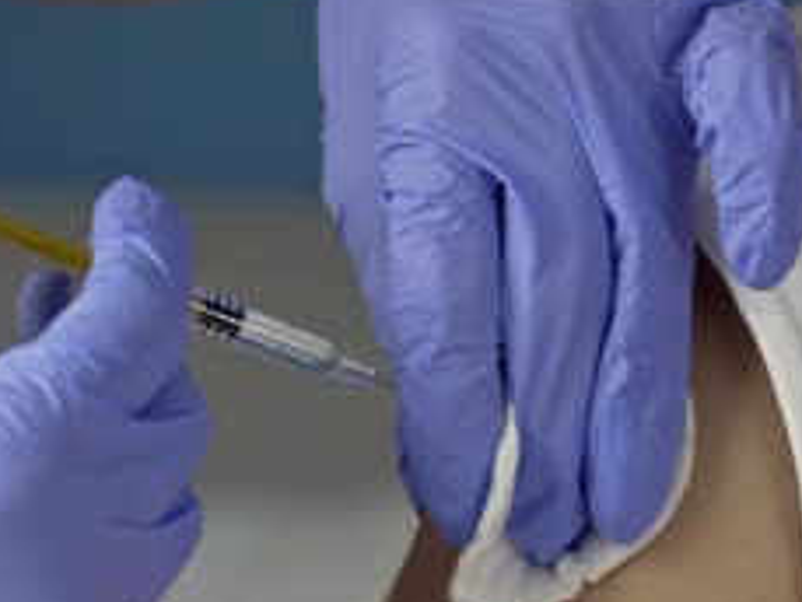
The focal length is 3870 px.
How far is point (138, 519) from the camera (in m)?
0.72
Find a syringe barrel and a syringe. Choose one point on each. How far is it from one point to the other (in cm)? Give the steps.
Syringe barrel: at (264, 334), depth: about 78.7 cm
Syringe: at (204, 309), depth: about 78.5 cm
Gap across the image: about 1.3 cm
Depth gap = 78.7 - 78.5 = 0.2 cm
Distance = sqrt(gap across the image^2 + depth gap^2) = sqrt(1.3^2 + 0.2^2) = 1.3 cm
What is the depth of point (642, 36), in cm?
76.9
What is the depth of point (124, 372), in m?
0.71
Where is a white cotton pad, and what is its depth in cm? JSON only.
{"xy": [523, 579], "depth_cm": 75.4}
